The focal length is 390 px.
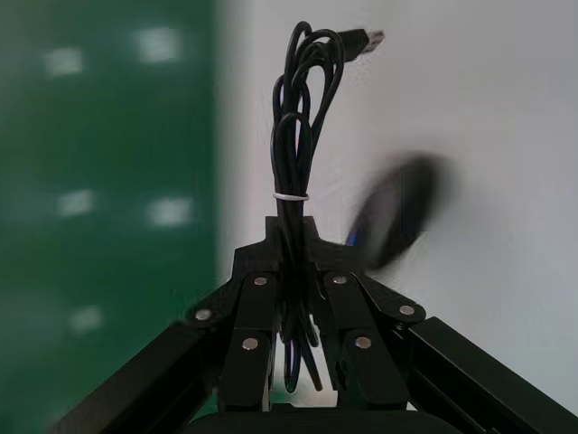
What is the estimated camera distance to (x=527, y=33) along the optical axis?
273 millimetres

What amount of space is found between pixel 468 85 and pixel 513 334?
18.6 cm

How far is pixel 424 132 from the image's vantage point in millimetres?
318

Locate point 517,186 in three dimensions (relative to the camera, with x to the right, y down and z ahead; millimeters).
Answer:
(160, -21, 285)

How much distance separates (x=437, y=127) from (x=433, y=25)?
76 mm

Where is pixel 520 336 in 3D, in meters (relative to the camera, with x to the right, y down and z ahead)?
(0.169, 0.088, 0.295)

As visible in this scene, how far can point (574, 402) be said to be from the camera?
0.922ft

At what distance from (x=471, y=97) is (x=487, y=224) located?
0.10 m

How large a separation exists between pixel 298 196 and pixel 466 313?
231mm

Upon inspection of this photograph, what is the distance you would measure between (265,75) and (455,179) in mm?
207

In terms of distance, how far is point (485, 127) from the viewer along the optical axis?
0.29m

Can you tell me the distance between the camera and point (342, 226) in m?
0.37

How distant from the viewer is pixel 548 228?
0.909ft

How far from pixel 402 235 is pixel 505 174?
8.8 cm

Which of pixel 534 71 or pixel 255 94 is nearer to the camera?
pixel 534 71

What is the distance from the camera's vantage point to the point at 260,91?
0.40 m

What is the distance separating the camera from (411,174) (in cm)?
32.7

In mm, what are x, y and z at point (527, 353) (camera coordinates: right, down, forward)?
(173, 100, 294)

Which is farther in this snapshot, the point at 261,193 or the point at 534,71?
the point at 261,193

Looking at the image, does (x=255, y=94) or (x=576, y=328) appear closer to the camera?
(x=576, y=328)

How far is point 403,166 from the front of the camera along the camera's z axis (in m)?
0.33
